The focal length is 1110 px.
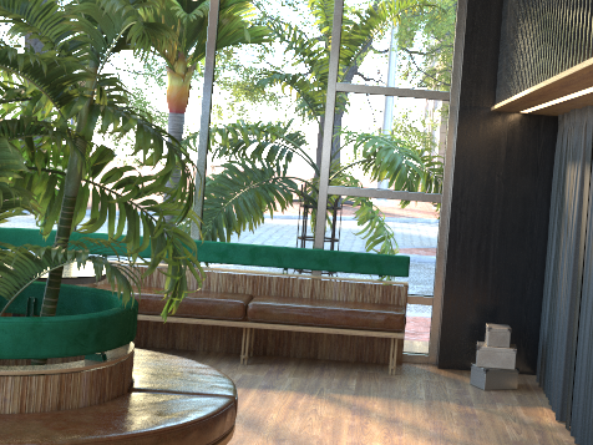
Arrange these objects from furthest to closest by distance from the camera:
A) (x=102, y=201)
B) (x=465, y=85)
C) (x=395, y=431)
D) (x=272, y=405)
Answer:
(x=465, y=85), (x=272, y=405), (x=395, y=431), (x=102, y=201)

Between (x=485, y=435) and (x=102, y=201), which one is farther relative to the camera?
(x=485, y=435)

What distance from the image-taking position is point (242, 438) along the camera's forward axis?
20.6ft

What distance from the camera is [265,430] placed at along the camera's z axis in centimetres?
646

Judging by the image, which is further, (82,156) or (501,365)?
(501,365)

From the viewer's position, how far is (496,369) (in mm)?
7872

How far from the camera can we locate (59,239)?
5.30 m

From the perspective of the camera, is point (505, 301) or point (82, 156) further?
point (505, 301)

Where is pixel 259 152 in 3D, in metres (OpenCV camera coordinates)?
(-0.28, -0.55, 8.84)

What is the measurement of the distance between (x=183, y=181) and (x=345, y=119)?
12.0ft

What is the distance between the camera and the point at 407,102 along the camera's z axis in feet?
28.6

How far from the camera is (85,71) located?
201 inches

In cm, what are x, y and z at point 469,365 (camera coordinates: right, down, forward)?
(134, 111, 856)

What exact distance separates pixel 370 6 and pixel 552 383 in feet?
10.8

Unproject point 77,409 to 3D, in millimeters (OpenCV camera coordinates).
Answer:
(-883, 762, 4778)

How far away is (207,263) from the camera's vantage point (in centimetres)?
892

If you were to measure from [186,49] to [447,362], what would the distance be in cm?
319

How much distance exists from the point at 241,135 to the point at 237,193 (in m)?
0.46

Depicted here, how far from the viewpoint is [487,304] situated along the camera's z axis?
8521 mm

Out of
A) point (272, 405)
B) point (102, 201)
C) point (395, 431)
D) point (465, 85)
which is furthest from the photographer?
point (465, 85)

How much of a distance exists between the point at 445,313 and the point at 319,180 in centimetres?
144

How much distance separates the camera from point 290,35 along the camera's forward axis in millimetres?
8759

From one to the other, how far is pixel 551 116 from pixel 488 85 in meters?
0.54
